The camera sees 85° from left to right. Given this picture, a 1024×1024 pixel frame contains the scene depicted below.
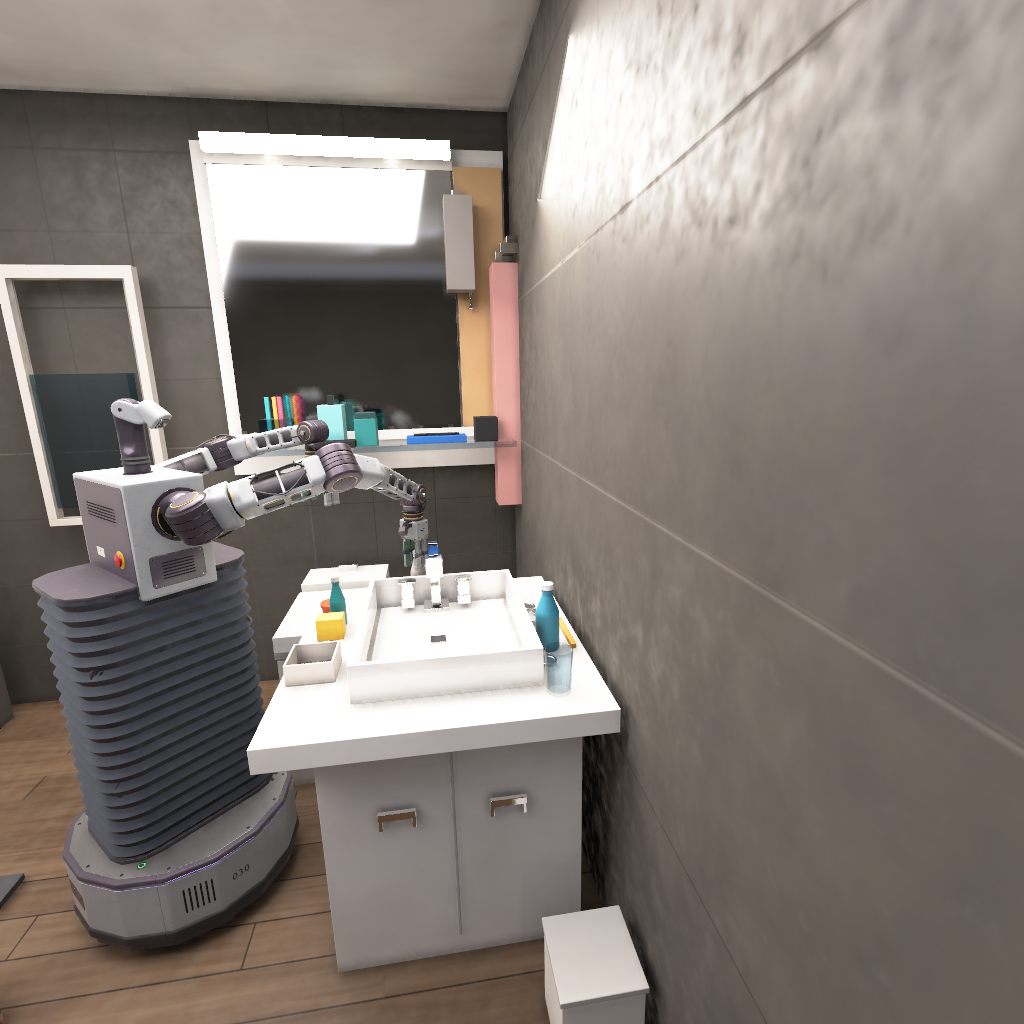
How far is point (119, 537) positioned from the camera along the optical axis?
4.470 ft

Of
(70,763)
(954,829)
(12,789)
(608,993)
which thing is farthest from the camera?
(70,763)

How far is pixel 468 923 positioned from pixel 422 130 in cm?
287.8

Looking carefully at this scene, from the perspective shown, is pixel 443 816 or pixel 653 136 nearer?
pixel 653 136

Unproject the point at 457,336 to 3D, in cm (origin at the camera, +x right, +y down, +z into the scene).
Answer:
(-24.8, -79.9, 251.9)

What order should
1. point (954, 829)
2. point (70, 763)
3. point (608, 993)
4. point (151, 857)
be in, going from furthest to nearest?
1. point (70, 763)
2. point (151, 857)
3. point (608, 993)
4. point (954, 829)

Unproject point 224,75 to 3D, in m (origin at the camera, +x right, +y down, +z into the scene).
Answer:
(-1.078, -1.636, 2.075)

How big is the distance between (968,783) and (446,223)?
2437 millimetres

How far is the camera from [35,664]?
263.7cm

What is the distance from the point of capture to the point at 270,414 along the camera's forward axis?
2.308 meters

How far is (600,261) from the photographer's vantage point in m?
1.278

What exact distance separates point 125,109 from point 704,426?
2716mm

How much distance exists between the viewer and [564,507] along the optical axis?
1762 mm

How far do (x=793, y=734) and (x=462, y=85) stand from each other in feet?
8.289

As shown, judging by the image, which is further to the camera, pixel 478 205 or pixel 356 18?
pixel 478 205

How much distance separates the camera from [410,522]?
1.816 metres

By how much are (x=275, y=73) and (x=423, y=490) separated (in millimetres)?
1696

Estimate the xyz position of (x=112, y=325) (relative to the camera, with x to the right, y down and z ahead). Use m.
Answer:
(-1.708, -0.797, 2.366)

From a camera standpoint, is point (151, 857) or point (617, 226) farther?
point (151, 857)

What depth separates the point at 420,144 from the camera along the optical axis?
90.09 inches

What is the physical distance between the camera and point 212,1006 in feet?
4.420

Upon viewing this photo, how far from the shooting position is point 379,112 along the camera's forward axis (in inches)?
91.94

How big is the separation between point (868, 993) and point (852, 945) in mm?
40
